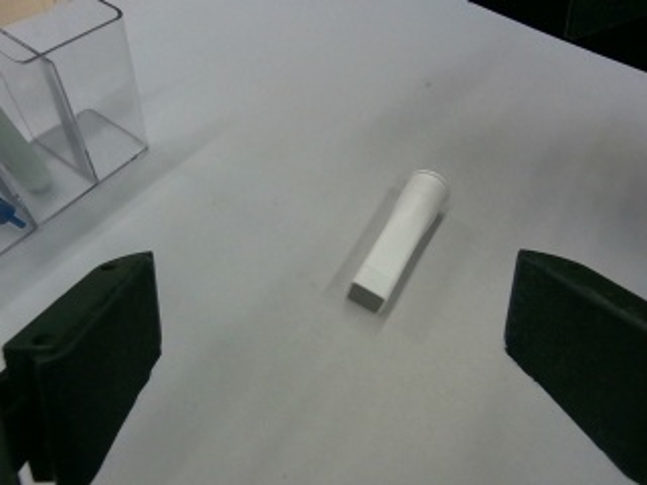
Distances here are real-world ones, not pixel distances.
d(the spot at (255,174), the spot at (182,227)): 5.8 cm
depth reading for the spot at (195,393): 19.2 cm
camera distance the spot at (221,55) minus the spot at (314,366): 13.0 cm
depth to the spot at (182,227): 24.2 cm
the spot at (567,273) z distance from camera: 8.4 cm
dist the spot at (591,152) to the spot at (314,366): 27.1 cm
dist the spot at (195,393) to the spot at (567,273): 16.1 cm
measured depth of the spot at (255,174): 27.2 cm
